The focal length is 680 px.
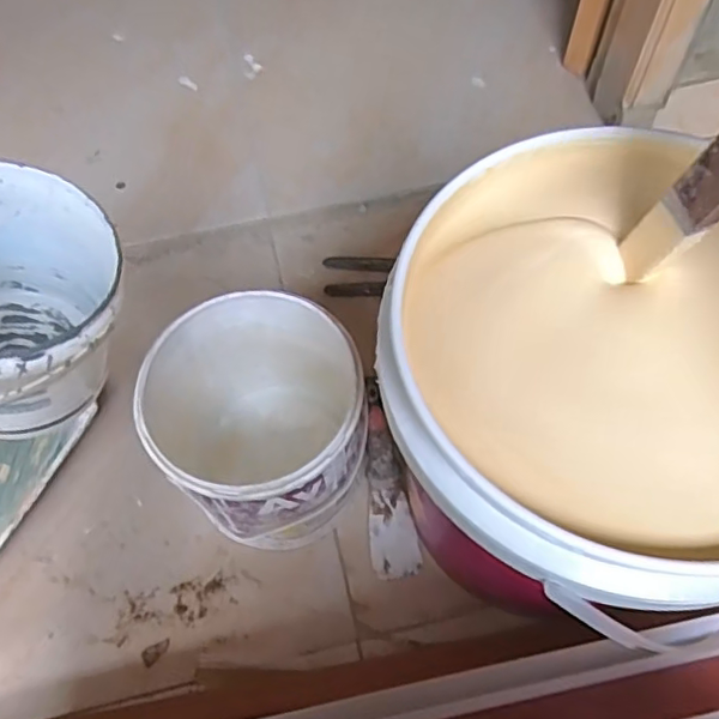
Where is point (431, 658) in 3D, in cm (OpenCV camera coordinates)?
(6.4, 26.6, 60.4)

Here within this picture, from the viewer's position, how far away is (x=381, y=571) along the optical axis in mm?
640

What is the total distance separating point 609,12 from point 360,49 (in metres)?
0.332

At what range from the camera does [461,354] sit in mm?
404

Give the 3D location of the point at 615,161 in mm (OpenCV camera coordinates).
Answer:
(172, -133, 457)

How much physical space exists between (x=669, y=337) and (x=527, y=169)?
0.473 ft

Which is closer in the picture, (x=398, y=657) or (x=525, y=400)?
(x=525, y=400)

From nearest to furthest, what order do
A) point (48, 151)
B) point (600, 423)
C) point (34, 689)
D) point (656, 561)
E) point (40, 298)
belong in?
point (656, 561) < point (600, 423) < point (40, 298) < point (34, 689) < point (48, 151)

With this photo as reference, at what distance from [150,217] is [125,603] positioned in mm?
447

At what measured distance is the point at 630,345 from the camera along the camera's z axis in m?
0.412

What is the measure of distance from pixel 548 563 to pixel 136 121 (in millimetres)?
800

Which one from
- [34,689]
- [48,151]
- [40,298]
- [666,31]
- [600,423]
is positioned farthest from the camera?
[48,151]

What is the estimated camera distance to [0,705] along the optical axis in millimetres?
601

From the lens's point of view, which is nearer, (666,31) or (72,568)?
(72,568)

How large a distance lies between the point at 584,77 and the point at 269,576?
75.3 centimetres

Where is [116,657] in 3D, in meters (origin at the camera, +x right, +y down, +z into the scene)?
(-0.220, 0.270, 0.615)

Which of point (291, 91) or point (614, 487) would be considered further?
point (291, 91)

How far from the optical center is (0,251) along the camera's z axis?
42.7 cm

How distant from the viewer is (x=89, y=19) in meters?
1.035

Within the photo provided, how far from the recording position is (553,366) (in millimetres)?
409

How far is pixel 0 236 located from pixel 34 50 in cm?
76.4

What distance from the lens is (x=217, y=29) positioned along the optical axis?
39.26 inches

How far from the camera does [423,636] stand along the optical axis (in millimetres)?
612
